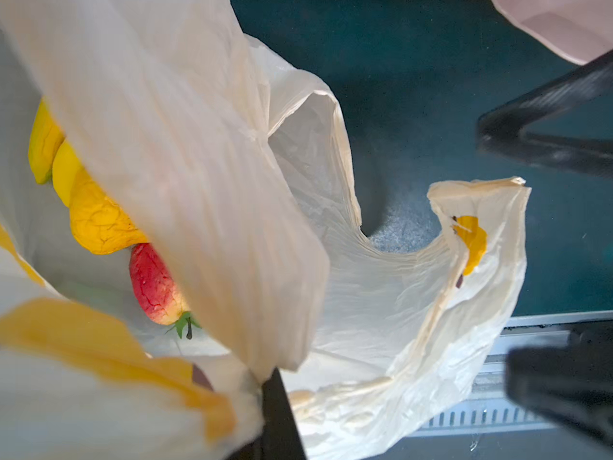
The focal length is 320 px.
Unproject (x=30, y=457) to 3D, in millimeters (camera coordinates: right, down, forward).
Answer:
(-64, 50, 69)

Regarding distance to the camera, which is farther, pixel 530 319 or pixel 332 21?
pixel 530 319

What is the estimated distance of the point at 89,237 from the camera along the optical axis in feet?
0.71

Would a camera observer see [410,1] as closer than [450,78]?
Yes

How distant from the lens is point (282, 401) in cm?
8.1

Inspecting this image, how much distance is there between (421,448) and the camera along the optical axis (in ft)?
1.28

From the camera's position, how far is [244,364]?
0.10 metres

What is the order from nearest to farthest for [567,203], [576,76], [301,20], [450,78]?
[576,76], [301,20], [450,78], [567,203]

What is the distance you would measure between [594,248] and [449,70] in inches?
8.19

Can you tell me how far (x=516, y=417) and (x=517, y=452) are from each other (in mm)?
45

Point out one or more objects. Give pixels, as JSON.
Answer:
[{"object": "plastic bag", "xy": [149, 126]}]

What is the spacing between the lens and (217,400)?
0.262 ft

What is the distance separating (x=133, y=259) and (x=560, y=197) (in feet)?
1.22

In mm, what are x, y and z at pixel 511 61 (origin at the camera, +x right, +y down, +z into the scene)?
(160, -126, 278)

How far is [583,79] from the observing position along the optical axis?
0.436ft

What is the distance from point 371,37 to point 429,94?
0.07m

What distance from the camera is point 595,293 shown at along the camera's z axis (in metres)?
0.35

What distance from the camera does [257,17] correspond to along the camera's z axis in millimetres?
242
